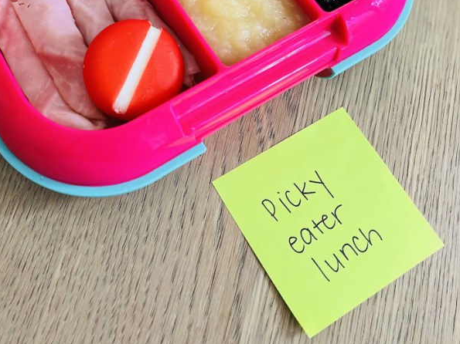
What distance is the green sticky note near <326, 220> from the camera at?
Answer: About 38.5 centimetres.
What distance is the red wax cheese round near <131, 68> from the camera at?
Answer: About 37.3 centimetres.
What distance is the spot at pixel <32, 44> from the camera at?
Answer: About 39.8 centimetres.
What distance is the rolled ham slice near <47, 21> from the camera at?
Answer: About 39.8 centimetres.
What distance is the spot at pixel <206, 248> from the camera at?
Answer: About 38.0 centimetres.
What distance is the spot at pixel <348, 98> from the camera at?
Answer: About 41.7 centimetres.
